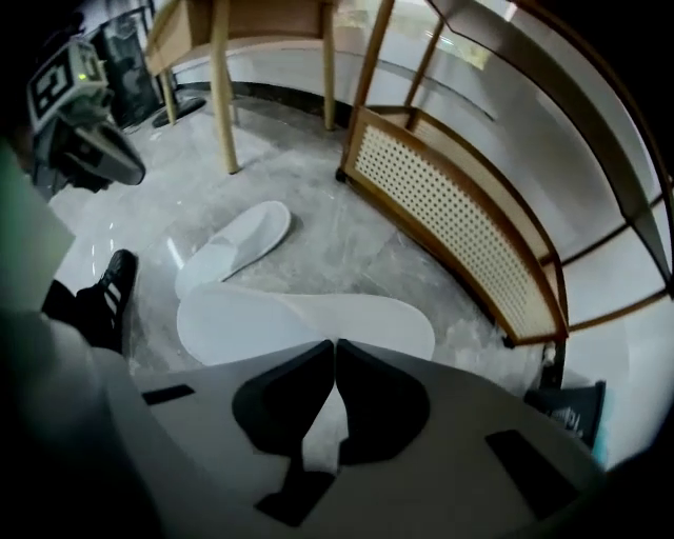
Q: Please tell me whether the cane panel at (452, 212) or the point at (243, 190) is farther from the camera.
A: Out of the cane panel at (452, 212) and the point at (243, 190), the one further from the camera is the point at (243, 190).
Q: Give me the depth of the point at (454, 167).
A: In this image, the depth of the point at (454, 167) is roughly 19.0 cm.
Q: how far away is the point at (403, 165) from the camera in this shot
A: The range from the camera to the point at (403, 165) is 24.6 cm.
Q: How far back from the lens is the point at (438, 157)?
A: Looking through the camera, the point at (438, 157) is about 19.6 cm away.
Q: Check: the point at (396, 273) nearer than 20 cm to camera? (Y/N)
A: N
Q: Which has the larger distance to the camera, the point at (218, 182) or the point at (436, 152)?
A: Between the point at (436, 152) and the point at (218, 182), the one that lies farther from the camera is the point at (218, 182).
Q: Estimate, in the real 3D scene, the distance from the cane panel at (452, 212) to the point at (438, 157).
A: A string stretched from the cane panel at (452, 212) to the point at (438, 157) would measure 9.6 cm.
